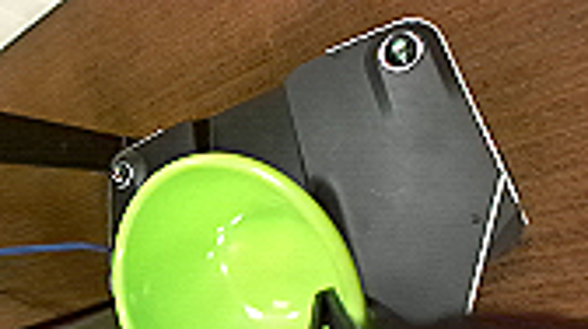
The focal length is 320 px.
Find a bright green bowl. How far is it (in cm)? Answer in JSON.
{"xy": [232, 250], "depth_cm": 17.0}
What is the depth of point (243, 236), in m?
0.169
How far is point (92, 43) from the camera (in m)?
0.985
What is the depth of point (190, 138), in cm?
57.5
